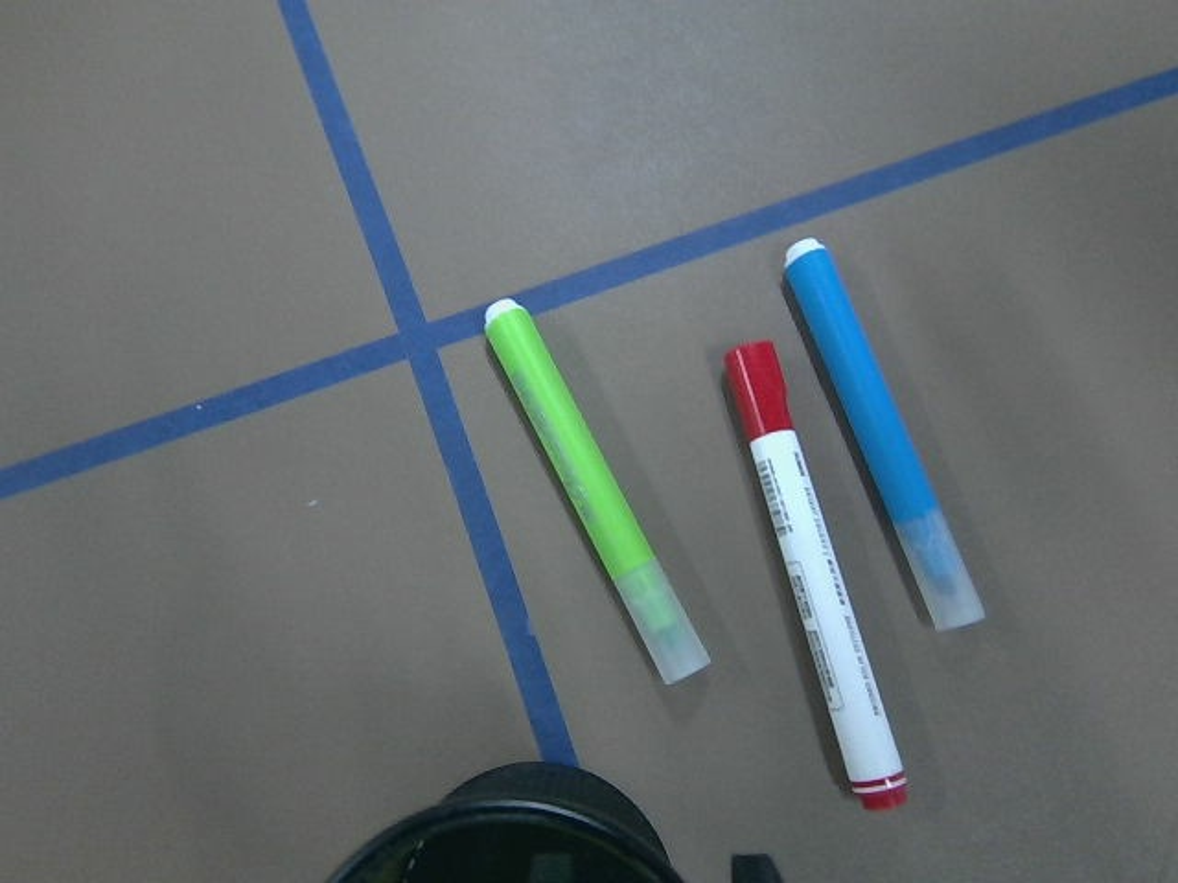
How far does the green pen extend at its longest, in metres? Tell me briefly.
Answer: Roughly 0.133 meters at its longest.
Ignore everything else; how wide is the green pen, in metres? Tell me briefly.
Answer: Around 0.015 meters, I'd say.
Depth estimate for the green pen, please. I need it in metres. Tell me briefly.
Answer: Approximately 0.255 meters.
